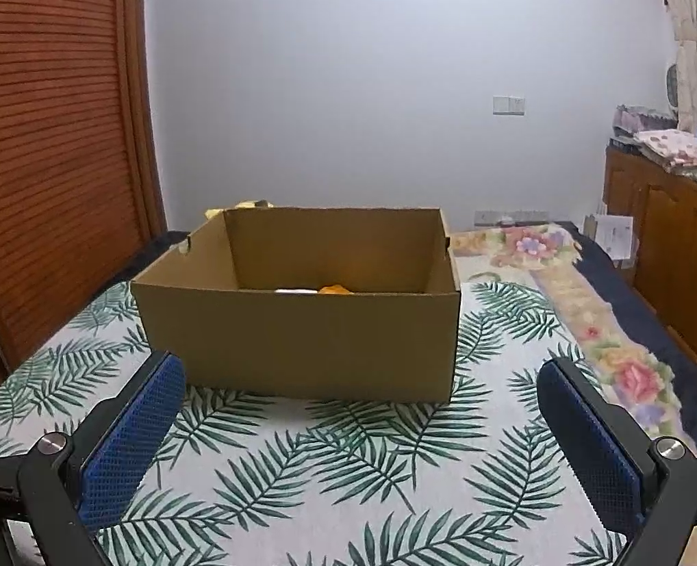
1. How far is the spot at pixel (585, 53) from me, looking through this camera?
around 1.72 meters
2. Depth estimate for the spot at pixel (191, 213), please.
around 2.41 meters
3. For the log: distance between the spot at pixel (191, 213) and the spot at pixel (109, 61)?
around 1.42 meters
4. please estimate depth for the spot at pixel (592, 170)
around 2.01 meters
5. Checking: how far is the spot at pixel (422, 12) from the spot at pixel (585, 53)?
around 0.90 meters
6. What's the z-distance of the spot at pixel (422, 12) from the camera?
around 1.76 meters
